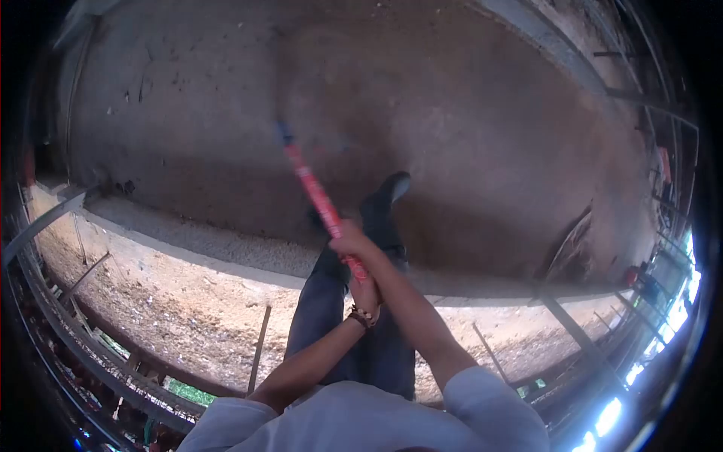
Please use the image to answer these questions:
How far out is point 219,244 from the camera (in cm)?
91.8

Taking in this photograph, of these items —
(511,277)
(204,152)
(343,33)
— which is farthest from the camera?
(511,277)

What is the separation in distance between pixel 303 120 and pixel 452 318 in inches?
59.11

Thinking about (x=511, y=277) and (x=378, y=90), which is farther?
(x=511, y=277)

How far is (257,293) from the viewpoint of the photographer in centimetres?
119.5

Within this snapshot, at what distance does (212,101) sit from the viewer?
2.681 feet

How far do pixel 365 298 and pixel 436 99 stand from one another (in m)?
0.884

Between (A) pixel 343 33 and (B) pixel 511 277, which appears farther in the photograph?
(B) pixel 511 277

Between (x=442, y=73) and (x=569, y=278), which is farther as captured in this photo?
(x=569, y=278)

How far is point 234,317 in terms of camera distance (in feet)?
4.073

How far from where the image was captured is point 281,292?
121.0cm

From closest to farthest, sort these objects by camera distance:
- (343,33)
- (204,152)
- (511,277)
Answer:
(343,33), (204,152), (511,277)

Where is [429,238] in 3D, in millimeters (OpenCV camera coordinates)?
(378, 96, 1128)

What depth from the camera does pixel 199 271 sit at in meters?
1.130

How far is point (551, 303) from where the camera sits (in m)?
1.141

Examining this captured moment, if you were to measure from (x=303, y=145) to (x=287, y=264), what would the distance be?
20.52 inches

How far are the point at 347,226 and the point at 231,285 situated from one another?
3.341 feet

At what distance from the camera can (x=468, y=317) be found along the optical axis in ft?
4.625

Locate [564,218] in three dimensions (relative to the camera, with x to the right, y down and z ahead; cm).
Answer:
(149.4, -0.1, 114.1)

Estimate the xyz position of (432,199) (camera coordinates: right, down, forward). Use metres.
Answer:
(0.368, -0.091, 1.063)

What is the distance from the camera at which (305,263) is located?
3.241 ft

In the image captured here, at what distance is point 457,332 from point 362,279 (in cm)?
142.5

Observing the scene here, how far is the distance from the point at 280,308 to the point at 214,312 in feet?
1.581
